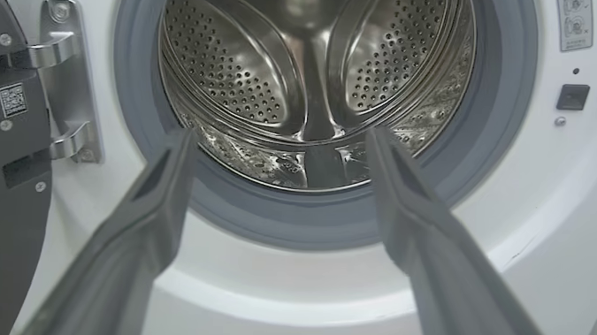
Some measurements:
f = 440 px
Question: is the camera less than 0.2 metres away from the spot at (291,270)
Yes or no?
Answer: no

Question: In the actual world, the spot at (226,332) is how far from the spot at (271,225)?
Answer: 0.131 metres

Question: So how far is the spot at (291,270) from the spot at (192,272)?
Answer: 0.099 metres

